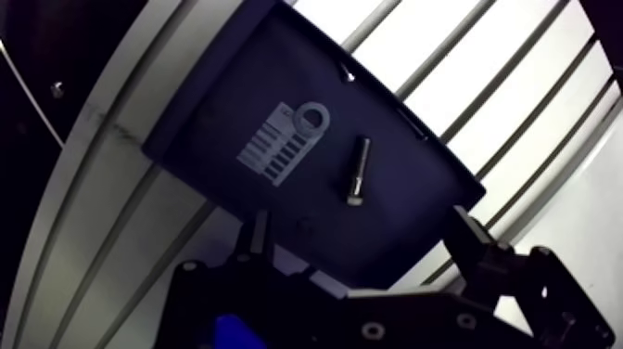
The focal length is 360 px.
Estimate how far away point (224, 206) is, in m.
0.228
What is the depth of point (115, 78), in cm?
21.8
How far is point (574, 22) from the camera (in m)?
0.210
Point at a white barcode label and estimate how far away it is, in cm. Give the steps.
Position in the image: (286, 135)
Edge pixels: (255, 172), (315, 103)
Apparent size = √((315 − 255)² + (172 − 103)²) = 91 px
Actual size ≈ 6.3 cm
Depth = focal length × actual size / apparent size = 360 × 6.3 / 91 = 24.9 cm
